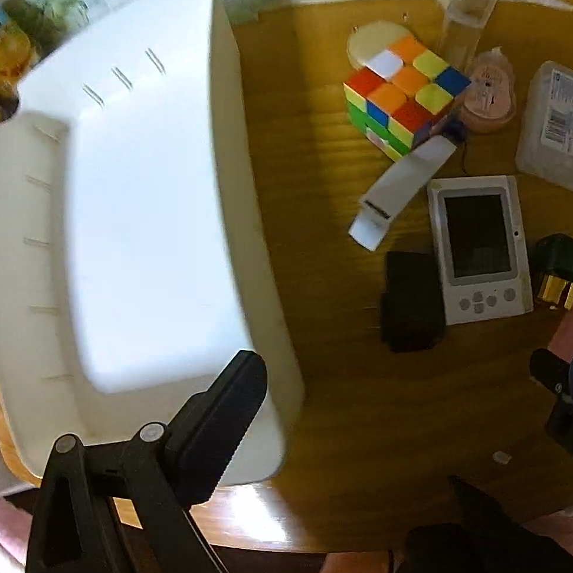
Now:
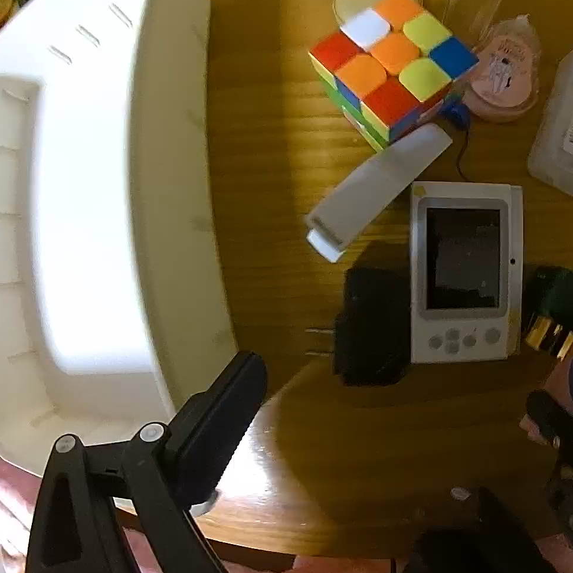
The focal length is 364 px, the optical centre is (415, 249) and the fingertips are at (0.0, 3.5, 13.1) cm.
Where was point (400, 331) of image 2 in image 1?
[434, 300]
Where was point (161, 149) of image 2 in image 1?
[230, 160]
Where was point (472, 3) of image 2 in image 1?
[459, 40]
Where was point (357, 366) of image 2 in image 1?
[401, 334]
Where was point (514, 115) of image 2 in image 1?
[500, 125]
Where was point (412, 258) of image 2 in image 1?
[438, 238]
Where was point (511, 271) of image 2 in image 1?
[516, 241]
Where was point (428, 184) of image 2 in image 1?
[442, 180]
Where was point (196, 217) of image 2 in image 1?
[255, 224]
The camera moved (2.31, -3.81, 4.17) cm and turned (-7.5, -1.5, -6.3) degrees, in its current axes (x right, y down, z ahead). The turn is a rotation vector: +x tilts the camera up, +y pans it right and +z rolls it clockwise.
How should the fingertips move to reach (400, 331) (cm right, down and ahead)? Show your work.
Same point in image 1: (434, 300)
Lens distortion: small
With the camera's turn undone = (434, 300) rotated by (7.5, 1.5, 6.3) degrees = (440, 254)
Disparity in y = 254 - 331 = -77 px
Pixels from centre = 254 - 249 = 5 px
Depth = (focal length × move down - pixels from centre × move ahead) / disparity = (364 × (-3.81) - 5 × 4.17) / (-77) = (-1386.84 - 20.85) / (-77) = -1407.69 / (-77) = 18.3 cm
Right of the camera = (x - centre x) × depth / focal length = (400 - 415) × 18.3 / 364 = -0.8 cm
Down from the camera = (y - centre y) × depth / focal length = (331 - 249) × 18.3 / 364 = 4.1 cm
From the fingertips = (right, down, depth) - fingertips = (-0.8, 4.1, 18.3) - (0.0, 3.5, 13.1) = (-0.8, 0.6, 5.2) cm
Would the fingertips close on that exact spot? no
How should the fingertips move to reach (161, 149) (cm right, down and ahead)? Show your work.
Same point in image 1: (230, 160)
Lens distortion: too large to triangulate
Estimated depth ≈ 12.8 cm
Right of the camera ≈ -11.2 cm
Down from the camera ≈ -4.4 cm
From the fingertips = (right, down, depth) - fingertips = (-11.2, -4.4, 12.8) - (0.0, 3.5, 13.1) = (-11.2, -7.9, -0.3) cm
Would the fingertips close on that exact spot? no
